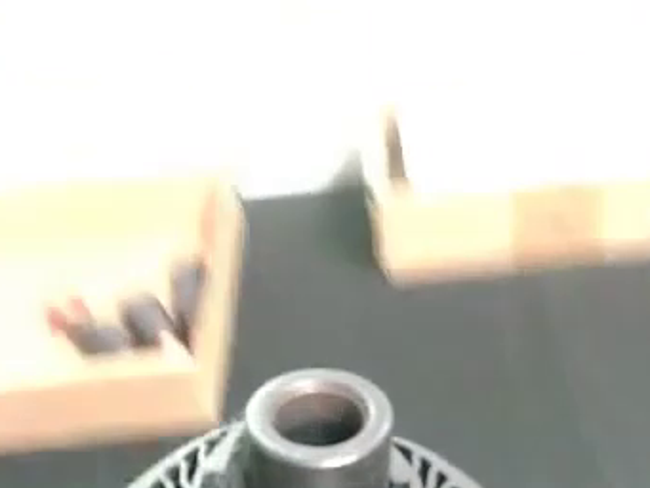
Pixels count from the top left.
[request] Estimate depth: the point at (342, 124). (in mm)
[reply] 492 mm
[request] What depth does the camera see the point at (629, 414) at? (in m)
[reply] 0.325 m
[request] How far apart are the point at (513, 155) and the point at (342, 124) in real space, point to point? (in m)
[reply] 0.117 m
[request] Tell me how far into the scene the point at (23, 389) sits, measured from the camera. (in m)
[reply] 0.334 m
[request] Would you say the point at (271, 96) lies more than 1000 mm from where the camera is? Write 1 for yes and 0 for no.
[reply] 0
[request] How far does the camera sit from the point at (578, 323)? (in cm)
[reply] 36.7 cm
